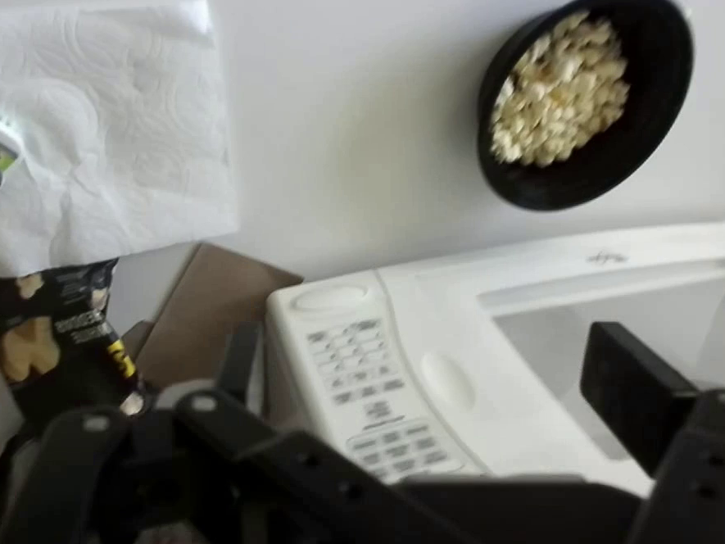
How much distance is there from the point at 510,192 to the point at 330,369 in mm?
213

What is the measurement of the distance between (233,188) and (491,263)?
0.818 ft

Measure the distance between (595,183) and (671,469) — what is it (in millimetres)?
490

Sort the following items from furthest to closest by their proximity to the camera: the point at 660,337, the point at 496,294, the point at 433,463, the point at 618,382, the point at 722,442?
the point at 660,337 > the point at 496,294 > the point at 433,463 > the point at 618,382 > the point at 722,442

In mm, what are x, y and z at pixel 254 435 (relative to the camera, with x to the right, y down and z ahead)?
(-18, 27, 99)

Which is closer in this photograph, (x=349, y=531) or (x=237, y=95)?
(x=349, y=531)

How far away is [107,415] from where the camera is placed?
105 mm

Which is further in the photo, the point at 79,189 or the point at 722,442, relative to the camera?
the point at 79,189

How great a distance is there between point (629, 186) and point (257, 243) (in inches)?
14.88

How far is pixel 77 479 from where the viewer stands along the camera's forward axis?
0.089 meters

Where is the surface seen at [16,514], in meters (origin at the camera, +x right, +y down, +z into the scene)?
(-0.049, 0.035, 0.081)

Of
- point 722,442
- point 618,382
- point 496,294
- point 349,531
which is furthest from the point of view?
point 496,294

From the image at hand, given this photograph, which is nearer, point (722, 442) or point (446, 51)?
point (722, 442)

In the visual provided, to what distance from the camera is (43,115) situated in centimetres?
38.6

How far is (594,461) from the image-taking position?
0.393m

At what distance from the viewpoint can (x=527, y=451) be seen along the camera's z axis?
0.397 m

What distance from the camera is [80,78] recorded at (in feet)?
1.262

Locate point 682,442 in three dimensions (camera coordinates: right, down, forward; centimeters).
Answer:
(5.0, 2.7, 10.0)

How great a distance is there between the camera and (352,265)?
564 mm

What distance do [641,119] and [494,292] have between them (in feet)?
0.622

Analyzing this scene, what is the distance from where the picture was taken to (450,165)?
1.757 feet

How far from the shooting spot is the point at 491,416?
0.418 meters

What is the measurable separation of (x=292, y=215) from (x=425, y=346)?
0.512ft
